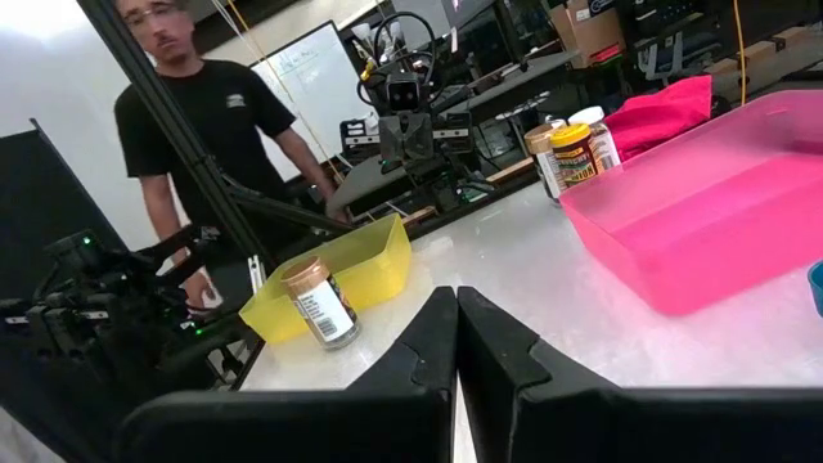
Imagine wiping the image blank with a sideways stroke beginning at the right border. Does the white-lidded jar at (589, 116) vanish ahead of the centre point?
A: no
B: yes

B

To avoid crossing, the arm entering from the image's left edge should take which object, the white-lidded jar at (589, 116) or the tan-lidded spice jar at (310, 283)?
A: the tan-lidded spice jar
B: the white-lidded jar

A

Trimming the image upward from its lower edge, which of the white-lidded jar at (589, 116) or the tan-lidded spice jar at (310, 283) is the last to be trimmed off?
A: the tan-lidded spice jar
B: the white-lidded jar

B

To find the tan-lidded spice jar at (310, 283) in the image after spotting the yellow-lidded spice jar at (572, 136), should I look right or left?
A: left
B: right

A

